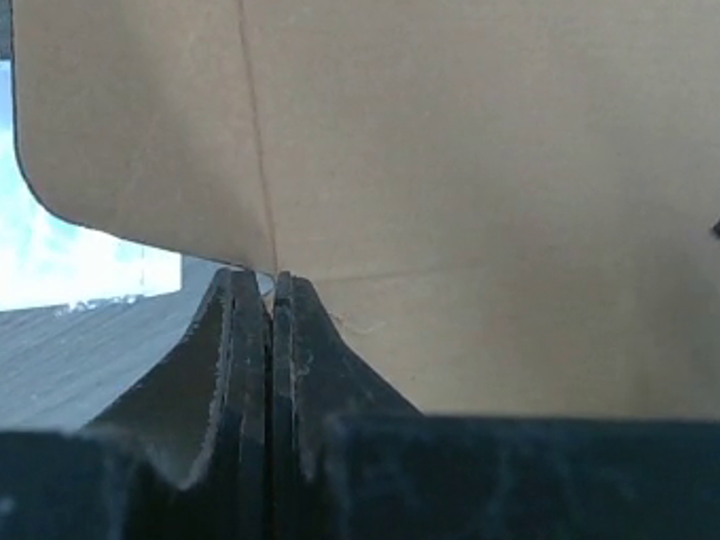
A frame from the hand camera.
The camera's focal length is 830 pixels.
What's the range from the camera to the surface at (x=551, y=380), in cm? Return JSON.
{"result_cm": 18.9}

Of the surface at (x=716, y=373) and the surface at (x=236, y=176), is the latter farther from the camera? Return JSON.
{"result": false}

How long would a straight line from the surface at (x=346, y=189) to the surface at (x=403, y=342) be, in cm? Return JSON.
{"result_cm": 3.3}

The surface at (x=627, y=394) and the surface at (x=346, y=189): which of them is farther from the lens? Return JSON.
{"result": "surface at (x=627, y=394)"}

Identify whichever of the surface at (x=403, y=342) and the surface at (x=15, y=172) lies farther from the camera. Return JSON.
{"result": "surface at (x=15, y=172)"}

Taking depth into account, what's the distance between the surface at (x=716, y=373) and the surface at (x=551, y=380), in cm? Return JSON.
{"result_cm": 4.8}

